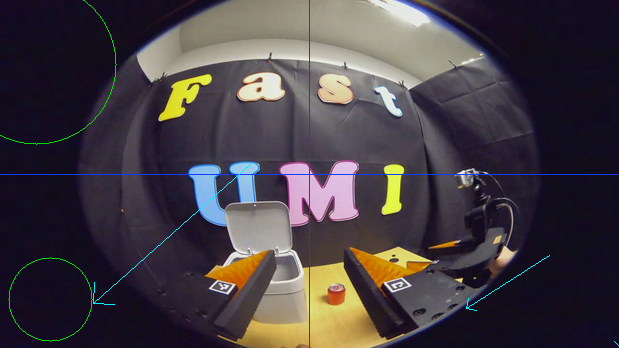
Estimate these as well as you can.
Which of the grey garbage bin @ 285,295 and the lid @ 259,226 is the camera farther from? the lid
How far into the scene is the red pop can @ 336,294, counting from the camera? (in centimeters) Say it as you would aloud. thirty-nine centimetres
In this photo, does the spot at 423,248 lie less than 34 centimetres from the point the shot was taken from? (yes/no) no
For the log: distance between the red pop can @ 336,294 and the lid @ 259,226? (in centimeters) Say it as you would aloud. thirty-eight centimetres
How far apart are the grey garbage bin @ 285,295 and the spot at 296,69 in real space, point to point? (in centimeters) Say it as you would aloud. one hundred nine centimetres
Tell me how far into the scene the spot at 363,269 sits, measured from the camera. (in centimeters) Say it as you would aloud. nine centimetres
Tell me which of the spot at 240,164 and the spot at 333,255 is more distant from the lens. the spot at 333,255
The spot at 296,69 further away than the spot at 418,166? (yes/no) no
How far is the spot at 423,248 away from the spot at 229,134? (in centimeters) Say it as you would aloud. one hundred forty-five centimetres
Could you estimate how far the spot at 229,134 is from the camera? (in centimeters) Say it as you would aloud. fifty-nine centimetres
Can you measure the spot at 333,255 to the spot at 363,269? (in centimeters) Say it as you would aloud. seventy-five centimetres
